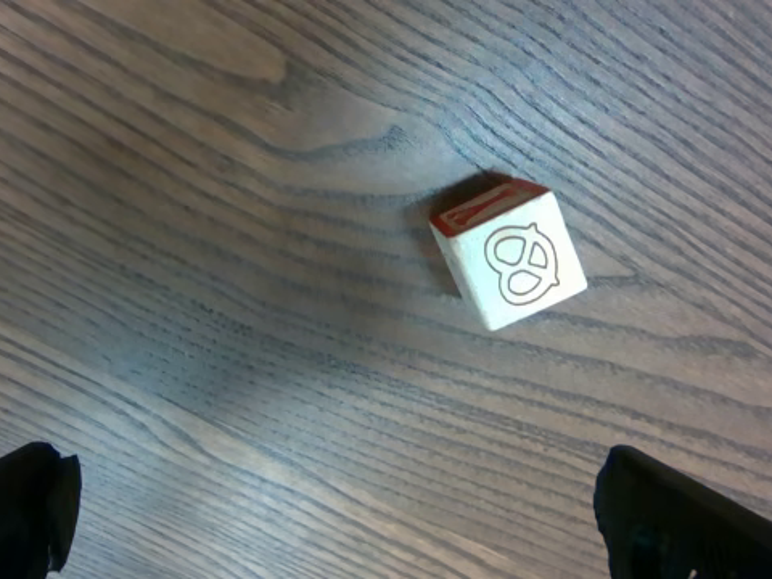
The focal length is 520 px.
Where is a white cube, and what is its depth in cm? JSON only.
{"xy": [504, 238], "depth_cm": 13.8}
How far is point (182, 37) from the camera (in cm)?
15.2
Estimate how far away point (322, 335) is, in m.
0.18
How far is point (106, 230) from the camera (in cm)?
16.9
